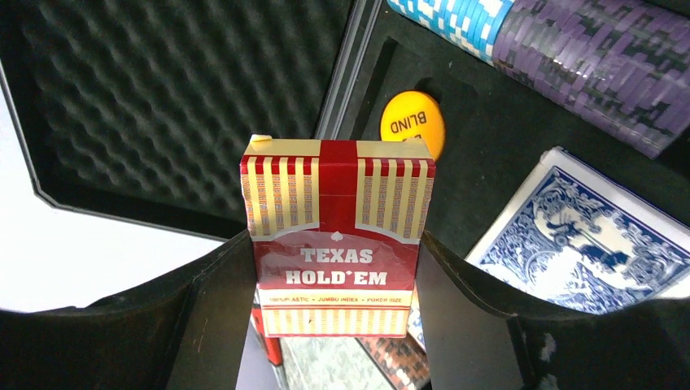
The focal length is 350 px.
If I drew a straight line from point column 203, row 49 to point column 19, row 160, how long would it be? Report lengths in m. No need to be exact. Roughly 0.19 m.
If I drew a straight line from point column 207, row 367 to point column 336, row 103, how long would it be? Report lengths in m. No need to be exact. Roughly 0.18 m.
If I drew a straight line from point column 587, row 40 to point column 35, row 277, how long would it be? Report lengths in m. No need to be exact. Roughly 0.53 m.
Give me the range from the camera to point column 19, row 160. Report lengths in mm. 288 mm, roughly.
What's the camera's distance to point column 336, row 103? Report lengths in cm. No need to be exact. About 24 cm from the camera.
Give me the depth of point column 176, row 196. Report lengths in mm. About 314 mm from the camera.
